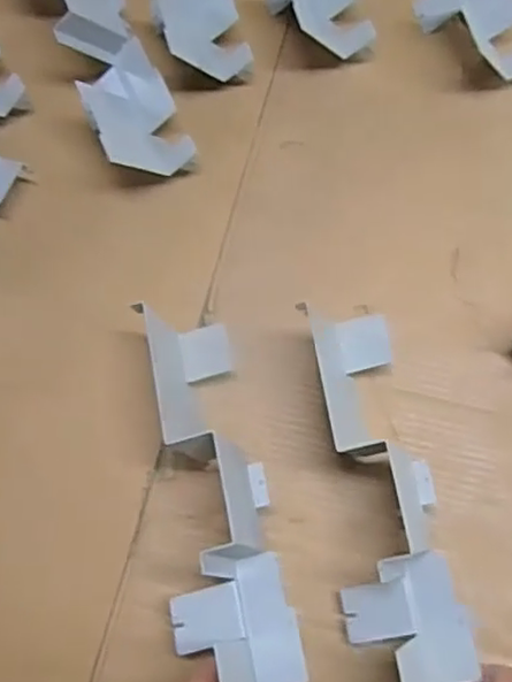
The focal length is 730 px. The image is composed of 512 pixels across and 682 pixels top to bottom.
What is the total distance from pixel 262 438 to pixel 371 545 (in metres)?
0.116

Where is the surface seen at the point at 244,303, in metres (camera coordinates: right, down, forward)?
(-0.009, -0.033, 0.619)

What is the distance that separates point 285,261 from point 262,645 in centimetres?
30.1

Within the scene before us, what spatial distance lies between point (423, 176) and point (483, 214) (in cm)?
6.2

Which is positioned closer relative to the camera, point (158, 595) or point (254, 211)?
point (158, 595)

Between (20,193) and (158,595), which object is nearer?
(158,595)

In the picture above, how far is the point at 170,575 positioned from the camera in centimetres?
56.7

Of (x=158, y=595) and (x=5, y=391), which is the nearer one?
(x=158, y=595)

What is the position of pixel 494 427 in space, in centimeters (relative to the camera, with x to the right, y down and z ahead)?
(19.1, 6.9, 57.9)

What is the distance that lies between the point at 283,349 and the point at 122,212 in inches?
7.59

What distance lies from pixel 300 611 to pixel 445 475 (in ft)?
0.499

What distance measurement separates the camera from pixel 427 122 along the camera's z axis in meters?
0.647

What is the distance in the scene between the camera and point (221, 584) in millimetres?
522

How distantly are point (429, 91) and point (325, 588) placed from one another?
446 millimetres

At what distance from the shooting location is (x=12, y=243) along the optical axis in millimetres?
640

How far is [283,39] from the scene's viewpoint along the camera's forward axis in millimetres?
683

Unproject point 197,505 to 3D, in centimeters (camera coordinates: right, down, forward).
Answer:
(-4.5, 12.8, 57.9)

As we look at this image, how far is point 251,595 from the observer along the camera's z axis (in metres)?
0.515

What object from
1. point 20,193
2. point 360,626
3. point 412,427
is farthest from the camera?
point 20,193

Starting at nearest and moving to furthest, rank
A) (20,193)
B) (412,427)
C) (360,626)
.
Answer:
(360,626) → (412,427) → (20,193)

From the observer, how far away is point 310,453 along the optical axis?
0.581 metres

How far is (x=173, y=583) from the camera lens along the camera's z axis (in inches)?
22.23

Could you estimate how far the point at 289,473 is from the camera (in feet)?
1.896
